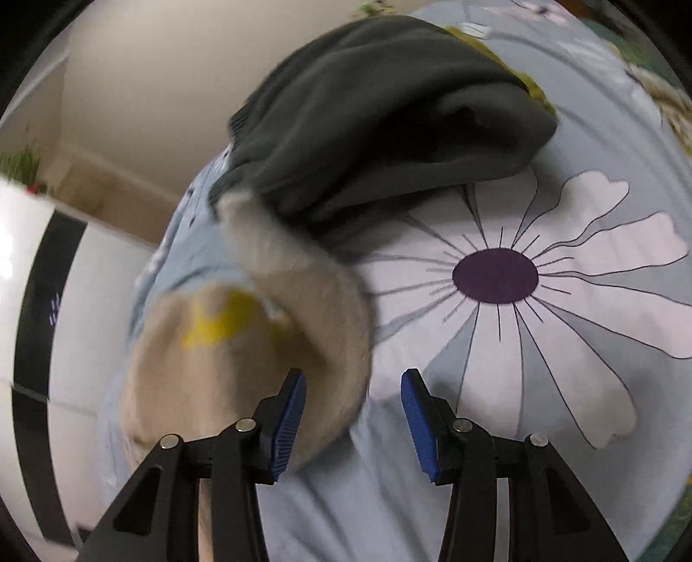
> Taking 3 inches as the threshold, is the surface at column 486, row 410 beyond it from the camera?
yes
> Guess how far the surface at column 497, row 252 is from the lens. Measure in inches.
5.0 inches
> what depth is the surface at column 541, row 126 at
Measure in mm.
67 millimetres
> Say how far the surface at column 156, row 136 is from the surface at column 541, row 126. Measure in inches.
104.4 inches
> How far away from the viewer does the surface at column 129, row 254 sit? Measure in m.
1.128 metres
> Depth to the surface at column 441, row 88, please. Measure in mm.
77 millimetres
